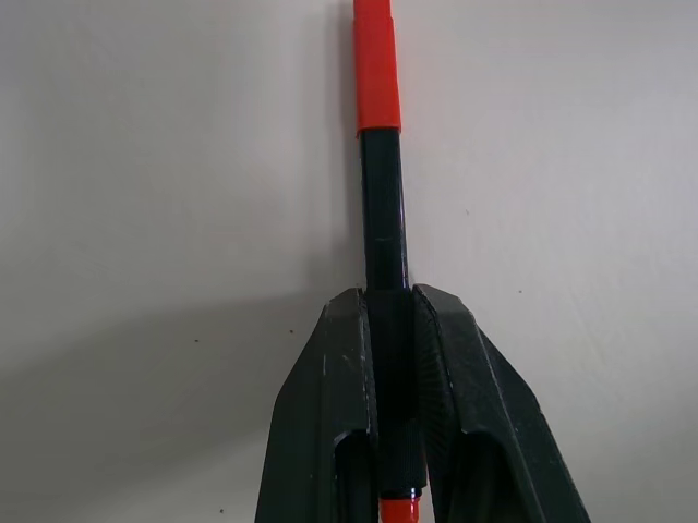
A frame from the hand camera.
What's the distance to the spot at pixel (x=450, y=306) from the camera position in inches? 3.2
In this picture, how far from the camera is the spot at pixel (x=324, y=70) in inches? 4.2
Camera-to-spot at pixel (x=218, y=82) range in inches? 4.1
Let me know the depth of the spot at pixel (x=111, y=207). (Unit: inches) 3.9
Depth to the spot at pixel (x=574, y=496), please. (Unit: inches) 2.2
